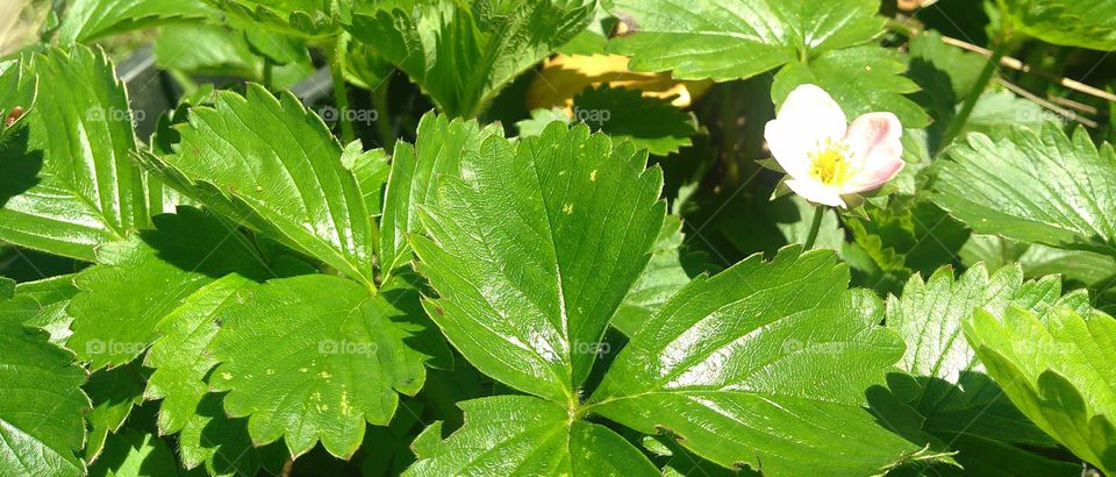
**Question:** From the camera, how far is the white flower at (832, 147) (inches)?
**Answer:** Roughly 12.0 inches.

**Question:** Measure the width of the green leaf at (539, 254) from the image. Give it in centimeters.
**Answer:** 4.7 centimeters, roughly.

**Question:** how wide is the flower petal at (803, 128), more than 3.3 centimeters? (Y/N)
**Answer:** N.

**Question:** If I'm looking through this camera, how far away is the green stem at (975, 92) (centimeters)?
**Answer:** I'd say 37.0 centimeters.

